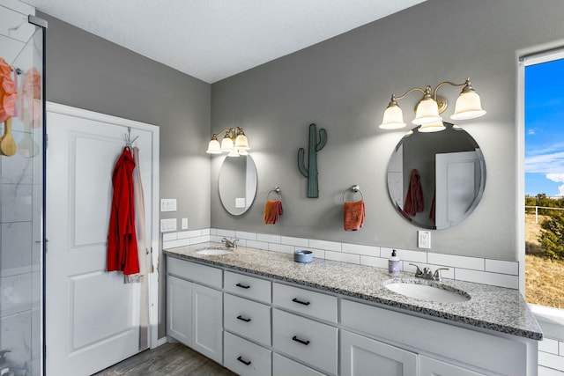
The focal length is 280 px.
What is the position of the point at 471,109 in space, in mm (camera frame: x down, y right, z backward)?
(-431, 1040, -1540)

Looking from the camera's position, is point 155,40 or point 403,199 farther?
point 155,40

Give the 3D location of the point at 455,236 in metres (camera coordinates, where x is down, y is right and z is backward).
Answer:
(0.31, 1.10, -1.78)

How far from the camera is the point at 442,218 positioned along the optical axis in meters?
1.81

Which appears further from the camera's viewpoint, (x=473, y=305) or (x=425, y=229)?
(x=425, y=229)

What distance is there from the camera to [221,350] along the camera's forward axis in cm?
220

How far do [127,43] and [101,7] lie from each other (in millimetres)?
478

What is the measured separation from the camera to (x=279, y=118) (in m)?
2.64

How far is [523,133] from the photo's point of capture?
1.61m

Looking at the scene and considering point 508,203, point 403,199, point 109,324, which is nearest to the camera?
point 508,203

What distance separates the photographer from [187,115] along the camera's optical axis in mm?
2988

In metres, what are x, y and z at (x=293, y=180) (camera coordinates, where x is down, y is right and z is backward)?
(-0.07, 0.11, -2.54)

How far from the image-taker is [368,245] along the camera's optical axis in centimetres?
209

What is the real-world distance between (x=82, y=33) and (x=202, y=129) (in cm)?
129

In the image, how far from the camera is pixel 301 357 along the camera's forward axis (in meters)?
1.75

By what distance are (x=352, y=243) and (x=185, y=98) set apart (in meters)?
2.25

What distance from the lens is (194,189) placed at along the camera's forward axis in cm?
302

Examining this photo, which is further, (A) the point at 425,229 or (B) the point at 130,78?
(B) the point at 130,78

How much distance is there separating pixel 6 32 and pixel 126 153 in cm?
157

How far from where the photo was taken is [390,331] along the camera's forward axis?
1.44 meters

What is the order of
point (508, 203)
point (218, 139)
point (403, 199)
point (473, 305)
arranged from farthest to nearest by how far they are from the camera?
point (218, 139) → point (403, 199) → point (508, 203) → point (473, 305)

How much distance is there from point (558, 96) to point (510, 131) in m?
0.29

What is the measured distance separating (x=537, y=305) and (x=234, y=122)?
2776 mm
